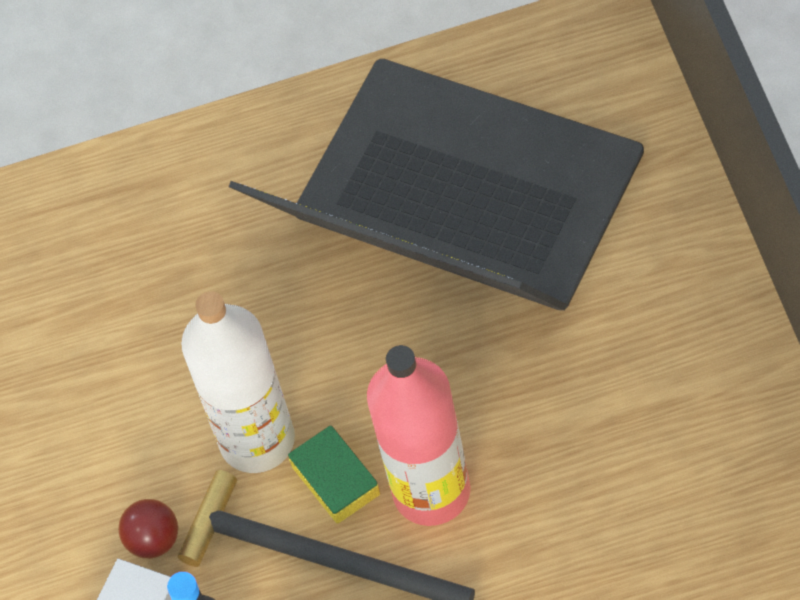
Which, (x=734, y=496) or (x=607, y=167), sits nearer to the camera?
(x=734, y=496)

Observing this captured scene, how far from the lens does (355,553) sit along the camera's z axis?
2.970 metres

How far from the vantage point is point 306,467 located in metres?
3.020

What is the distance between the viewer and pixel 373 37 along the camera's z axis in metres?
4.282

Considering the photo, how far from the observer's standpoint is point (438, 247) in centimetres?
316.5

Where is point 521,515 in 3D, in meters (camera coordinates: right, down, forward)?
(0.135, 0.239, 2.995)

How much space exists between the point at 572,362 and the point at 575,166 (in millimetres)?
258

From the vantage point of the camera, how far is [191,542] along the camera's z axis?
2995 millimetres

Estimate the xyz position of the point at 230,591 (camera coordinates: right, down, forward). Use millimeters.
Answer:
(-188, 323, 2989)

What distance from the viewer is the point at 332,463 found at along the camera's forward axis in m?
3.018

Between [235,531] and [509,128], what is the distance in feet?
1.995

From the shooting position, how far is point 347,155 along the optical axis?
3244 millimetres

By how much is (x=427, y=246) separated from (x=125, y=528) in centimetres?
49.8

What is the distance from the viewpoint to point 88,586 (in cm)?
301.2

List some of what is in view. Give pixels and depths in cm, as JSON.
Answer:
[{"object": "bottle", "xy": [419, 438], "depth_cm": 281.7}]

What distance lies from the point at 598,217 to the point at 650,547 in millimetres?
423
